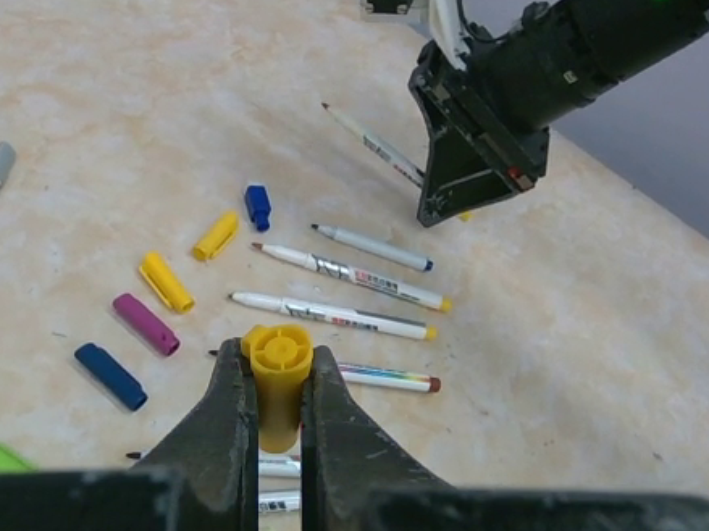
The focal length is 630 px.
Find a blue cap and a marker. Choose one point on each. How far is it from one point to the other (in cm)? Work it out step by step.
Blue cap: pixel (100, 363), depth ≈ 31.4 cm
Marker: pixel (304, 310), depth ≈ 37.6 cm
Gap across the image ≈ 10.6 cm
Depth gap = 37.6 - 31.4 = 6.2 cm
Distance = sqrt(gap across the image^2 + depth gap^2) = sqrt(10.6^2 + 6.2^2) = 12.3 cm
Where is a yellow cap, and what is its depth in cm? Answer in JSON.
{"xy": [154, 270], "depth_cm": 36.2}
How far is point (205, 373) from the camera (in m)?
0.338
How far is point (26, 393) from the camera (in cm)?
30.3
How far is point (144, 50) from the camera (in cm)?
51.8
